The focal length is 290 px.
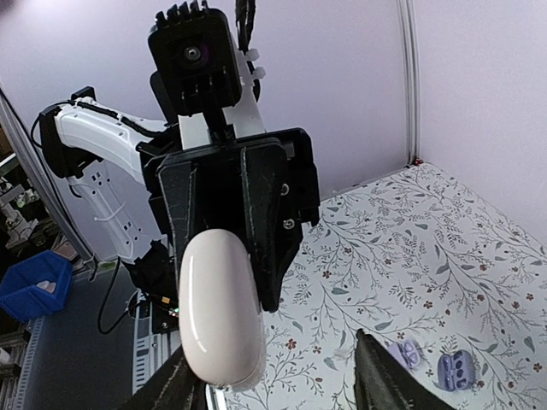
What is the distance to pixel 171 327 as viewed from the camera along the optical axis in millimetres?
519

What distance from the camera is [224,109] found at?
16.2cm

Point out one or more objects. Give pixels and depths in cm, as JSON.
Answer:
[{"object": "charging case", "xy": [220, 308], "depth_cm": 7.3}]

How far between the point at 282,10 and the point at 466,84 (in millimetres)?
460

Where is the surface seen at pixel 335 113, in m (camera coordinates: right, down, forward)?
(0.158, -0.235, 0.724)

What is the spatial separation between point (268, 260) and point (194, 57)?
0.300ft

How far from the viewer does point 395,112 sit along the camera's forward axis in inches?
30.23

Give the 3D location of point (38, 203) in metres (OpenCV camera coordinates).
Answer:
(-1.078, 0.002, 1.030)

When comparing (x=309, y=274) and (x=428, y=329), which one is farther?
(x=309, y=274)

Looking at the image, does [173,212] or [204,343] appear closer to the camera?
[204,343]

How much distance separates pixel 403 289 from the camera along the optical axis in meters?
0.486

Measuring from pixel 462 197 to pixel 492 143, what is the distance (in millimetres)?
164

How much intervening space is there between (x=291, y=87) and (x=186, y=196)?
0.604 metres

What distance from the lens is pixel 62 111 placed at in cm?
31.6

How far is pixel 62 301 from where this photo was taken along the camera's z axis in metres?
0.604

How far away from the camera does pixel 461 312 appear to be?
16.10 inches

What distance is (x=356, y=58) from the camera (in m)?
0.658

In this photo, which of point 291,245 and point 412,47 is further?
point 412,47
